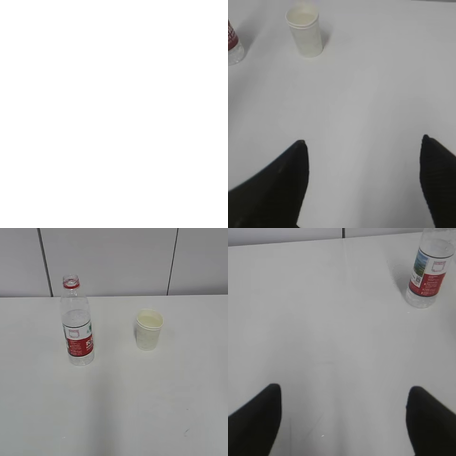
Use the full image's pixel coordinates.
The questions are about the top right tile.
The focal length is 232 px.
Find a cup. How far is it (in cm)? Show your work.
Location: (304, 32)
Endpoints: (291, 31), (319, 27)
Apparent span = √((319 - 291)² + (31 - 27)²) = 28 px
Physical span ≈ 5.8 cm
Depth = focal length × physical span / apparent span = 232 × 5.8 / 28 = 48.1 cm
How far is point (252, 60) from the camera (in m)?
0.522
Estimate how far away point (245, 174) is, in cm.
36.3
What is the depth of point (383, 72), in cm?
50.4
